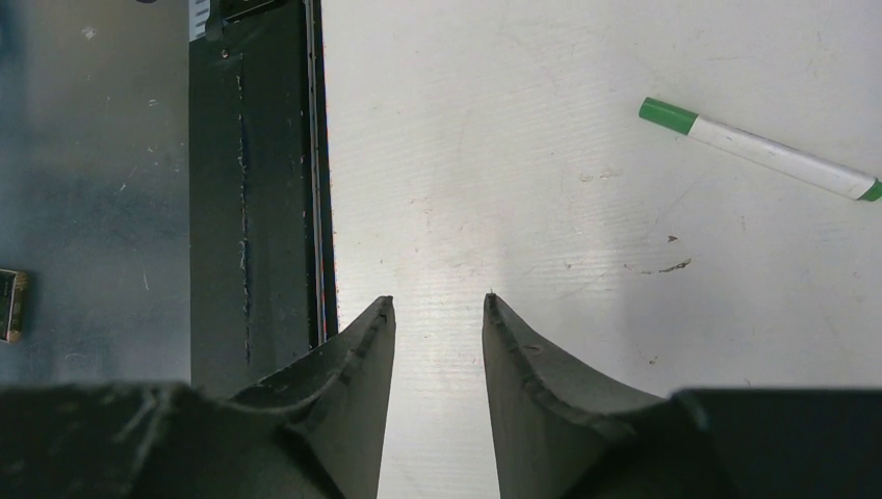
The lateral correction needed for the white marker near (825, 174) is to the right.
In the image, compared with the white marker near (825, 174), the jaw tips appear lower.
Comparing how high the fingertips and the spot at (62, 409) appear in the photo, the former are higher.
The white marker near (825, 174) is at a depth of 23.1 cm.
